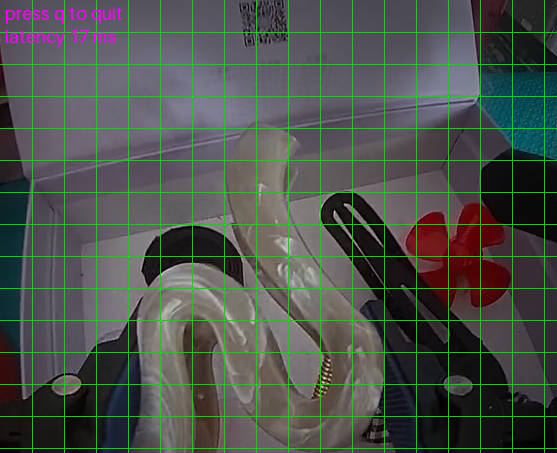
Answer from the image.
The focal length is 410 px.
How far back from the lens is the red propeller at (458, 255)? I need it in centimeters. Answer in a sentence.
Along the camera's viewing axis, the red propeller at (458, 255) is 17.0 centimetres out.
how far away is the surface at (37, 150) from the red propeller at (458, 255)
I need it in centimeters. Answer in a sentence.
The estimated distance from the surface at (37, 150) to the red propeller at (458, 255) is 18.7 centimetres.
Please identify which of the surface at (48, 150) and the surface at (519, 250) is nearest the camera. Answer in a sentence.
Between the surface at (48, 150) and the surface at (519, 250), the one more in the foreground is the surface at (48, 150).
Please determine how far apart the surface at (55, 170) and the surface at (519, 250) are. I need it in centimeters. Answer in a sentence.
Measured point to point, the surface at (55, 170) and the surface at (519, 250) are 21.6 centimetres apart.
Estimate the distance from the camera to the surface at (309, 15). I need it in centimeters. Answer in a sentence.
The surface at (309, 15) lies at roughly 15.1 centimetres from the camera.
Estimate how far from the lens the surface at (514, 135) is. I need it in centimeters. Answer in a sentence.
The surface at (514, 135) has a depth from the camera of 24.6 centimetres.
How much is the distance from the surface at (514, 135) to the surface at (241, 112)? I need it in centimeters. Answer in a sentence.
The estimated distance from the surface at (241, 112) to the surface at (514, 135) is 20.3 centimetres.
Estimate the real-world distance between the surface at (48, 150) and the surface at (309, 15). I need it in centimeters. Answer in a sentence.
Going straight from the surface at (48, 150) to the surface at (309, 15) covers 12.2 centimetres.
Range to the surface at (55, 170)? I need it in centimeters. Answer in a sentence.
The surface at (55, 170) is at a depth of 14.8 centimetres.
